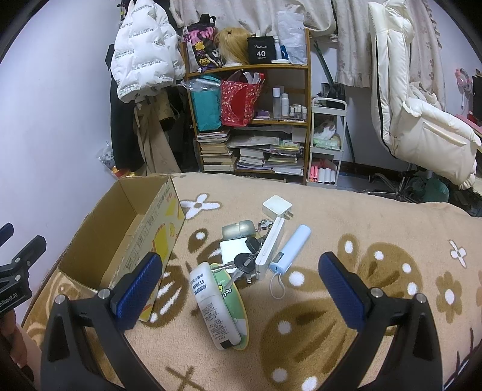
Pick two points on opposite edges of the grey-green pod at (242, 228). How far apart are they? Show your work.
Real span: about 5.8 cm
Endpoints: (221, 233), (254, 226)
Span in the image = sqrt((254 - 221)^2 + (233 - 226)^2) = 34 px
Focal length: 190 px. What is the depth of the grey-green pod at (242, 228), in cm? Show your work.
Distance from the camera = focal length * real span / span in the image = 190 * 5.8 / 34 = 32.4 cm
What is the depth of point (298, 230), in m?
0.327
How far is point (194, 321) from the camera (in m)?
0.228
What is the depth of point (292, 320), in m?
0.218
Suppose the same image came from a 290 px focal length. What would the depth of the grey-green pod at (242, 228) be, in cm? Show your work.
Distance from the camera = focal length * real span / span in the image = 290 * 5.8 / 34 = 49.5 cm
